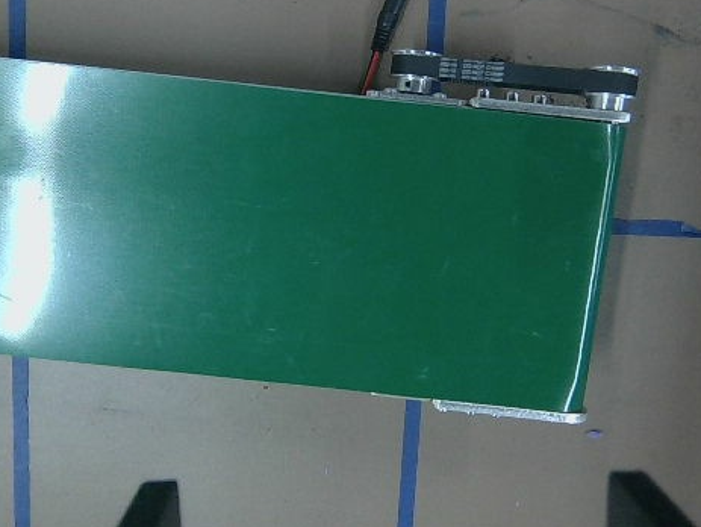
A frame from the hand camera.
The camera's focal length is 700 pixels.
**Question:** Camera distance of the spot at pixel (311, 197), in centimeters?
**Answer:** ~35.0 centimeters

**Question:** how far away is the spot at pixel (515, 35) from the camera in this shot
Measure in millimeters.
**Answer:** ~399 millimeters

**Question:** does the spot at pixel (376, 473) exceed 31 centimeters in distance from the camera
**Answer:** Yes

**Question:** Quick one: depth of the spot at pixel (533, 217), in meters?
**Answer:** ~0.352 meters

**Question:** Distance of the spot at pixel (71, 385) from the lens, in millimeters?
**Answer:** ~436 millimeters

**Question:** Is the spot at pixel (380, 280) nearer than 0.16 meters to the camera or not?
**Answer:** No

